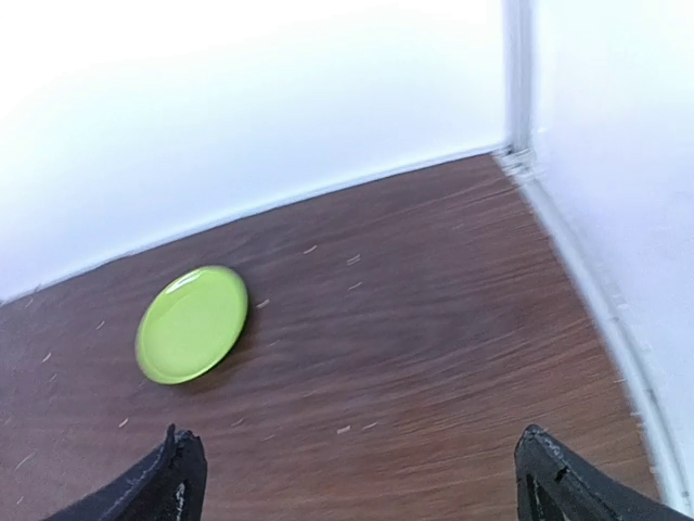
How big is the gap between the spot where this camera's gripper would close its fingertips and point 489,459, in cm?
21.2

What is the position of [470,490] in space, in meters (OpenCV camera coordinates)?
(0.091, 0.178, 0.234)

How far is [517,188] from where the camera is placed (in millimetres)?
410

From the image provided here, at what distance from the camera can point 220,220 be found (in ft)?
1.70

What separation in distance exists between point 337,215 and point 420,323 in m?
0.18

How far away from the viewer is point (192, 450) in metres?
0.09

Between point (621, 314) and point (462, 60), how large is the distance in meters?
0.33

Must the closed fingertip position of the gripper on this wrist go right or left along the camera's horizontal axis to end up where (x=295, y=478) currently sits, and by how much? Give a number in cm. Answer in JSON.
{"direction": "left", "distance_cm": 5.0}

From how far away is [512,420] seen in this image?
0.849 ft

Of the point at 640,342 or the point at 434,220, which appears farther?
the point at 434,220

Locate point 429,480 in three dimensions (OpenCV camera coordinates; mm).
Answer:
(61, 173, 248)

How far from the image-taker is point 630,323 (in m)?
0.27

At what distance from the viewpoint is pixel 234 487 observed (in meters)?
0.28

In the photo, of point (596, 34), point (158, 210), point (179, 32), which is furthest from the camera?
point (158, 210)

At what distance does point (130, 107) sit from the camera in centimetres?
39.0

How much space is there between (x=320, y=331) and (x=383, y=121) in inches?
10.48

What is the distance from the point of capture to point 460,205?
1.361ft

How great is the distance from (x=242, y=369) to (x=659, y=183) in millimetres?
431

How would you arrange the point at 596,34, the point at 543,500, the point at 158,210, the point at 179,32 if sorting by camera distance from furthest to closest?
the point at 158,210
the point at 179,32
the point at 596,34
the point at 543,500

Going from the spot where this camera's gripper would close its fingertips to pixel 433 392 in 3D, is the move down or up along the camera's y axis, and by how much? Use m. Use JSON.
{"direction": "down", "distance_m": 0.059}

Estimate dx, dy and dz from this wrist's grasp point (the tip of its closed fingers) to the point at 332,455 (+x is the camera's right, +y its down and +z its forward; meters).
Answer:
(-0.018, 0.111, 0.187)

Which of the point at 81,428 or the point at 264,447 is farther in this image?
the point at 81,428

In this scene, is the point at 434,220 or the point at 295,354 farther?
the point at 434,220

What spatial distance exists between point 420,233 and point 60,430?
21.22 inches

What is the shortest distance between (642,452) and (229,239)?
52.3 centimetres

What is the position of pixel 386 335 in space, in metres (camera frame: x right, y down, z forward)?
(0.032, 0.072, 0.338)

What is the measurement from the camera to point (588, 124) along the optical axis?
0.32 m
